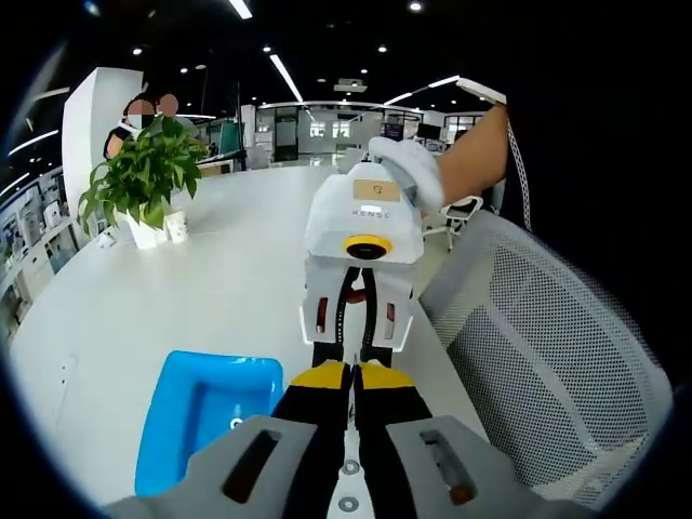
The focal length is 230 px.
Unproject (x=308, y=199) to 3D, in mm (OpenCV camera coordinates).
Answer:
(-139, -207, 763)

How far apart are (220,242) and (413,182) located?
48.2cm

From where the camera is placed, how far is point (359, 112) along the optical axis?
15.415ft

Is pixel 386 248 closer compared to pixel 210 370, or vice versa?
pixel 386 248

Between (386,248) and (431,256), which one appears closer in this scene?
(386,248)

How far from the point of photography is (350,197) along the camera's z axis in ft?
0.384

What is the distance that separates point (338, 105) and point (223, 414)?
5.906 metres

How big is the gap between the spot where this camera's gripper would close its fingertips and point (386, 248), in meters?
0.067

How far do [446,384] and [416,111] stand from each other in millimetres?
6176

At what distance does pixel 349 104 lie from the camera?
4.579 m

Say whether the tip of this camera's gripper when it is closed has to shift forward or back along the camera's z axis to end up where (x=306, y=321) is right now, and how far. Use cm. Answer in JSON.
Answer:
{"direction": "forward", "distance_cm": 4.5}

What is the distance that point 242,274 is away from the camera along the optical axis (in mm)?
368

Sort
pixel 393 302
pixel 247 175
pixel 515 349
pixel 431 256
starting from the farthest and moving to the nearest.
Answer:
pixel 431 256 → pixel 247 175 → pixel 515 349 → pixel 393 302

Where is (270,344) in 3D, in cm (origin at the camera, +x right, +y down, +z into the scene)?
(-9.3, 10.2, 24.8)

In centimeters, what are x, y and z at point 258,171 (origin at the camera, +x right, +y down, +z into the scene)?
(-61.5, -60.1, 138.8)

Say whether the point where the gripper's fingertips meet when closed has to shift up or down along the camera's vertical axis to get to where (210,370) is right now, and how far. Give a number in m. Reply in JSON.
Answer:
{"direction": "down", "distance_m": 0.048}

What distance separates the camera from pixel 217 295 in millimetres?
313

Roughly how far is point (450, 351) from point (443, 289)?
0.093 metres

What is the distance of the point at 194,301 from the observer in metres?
0.296

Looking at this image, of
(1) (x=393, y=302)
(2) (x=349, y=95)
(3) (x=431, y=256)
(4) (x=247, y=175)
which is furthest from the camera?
(2) (x=349, y=95)

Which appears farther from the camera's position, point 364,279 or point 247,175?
point 247,175

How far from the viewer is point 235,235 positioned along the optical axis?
0.504 meters

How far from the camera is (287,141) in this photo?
4898 mm

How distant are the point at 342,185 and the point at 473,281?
0.789ft

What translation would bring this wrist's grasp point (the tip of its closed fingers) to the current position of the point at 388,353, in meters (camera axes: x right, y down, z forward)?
(0.026, 0.010, 0.040)

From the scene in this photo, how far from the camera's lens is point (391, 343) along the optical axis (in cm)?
15.7

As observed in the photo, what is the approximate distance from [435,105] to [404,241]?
20.872ft
